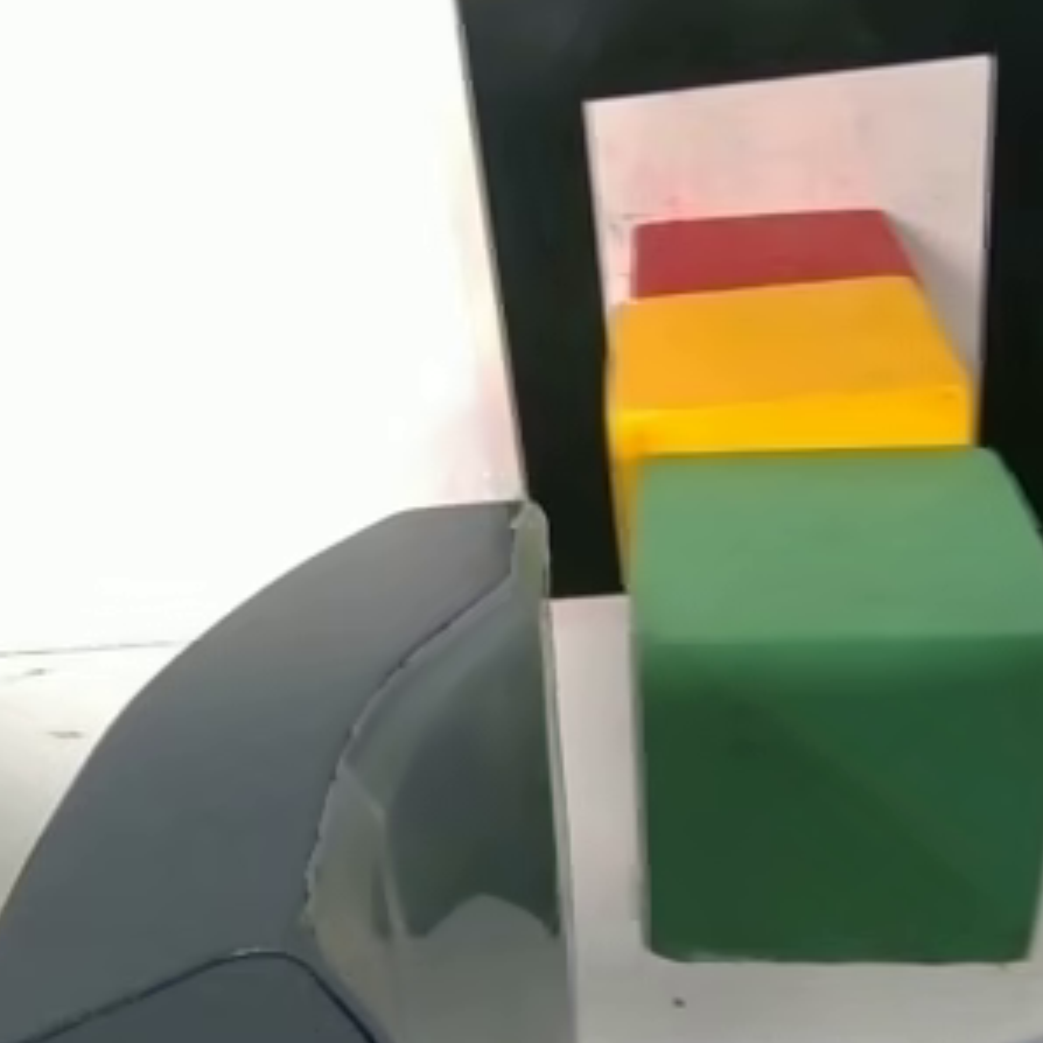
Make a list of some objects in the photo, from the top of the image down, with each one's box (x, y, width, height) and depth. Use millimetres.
red cube: [630, 210, 287, 91], 202 mm
yellow cube: [606, 276, 370, 288], 158 mm

